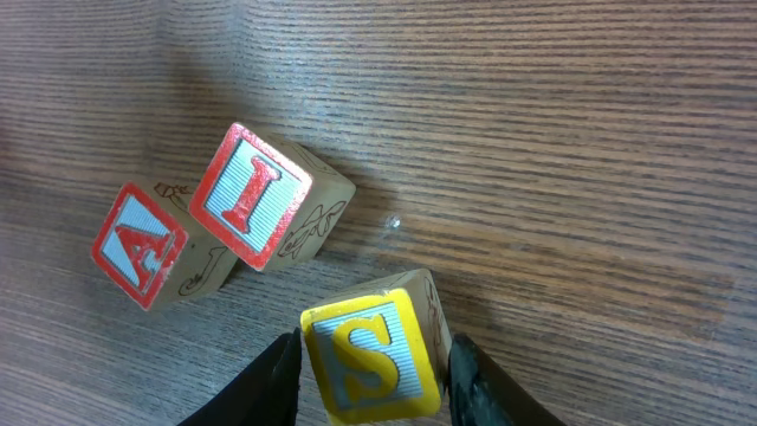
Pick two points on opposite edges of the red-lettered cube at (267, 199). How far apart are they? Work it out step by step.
Physical span ≈ 3.9 cm
Edges: (211, 162), (324, 238)
Span in the image = √((324 - 211)² + (238 - 162)²) = 136 px
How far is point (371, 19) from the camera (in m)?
0.122
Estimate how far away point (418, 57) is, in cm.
11.7
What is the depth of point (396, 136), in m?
0.119
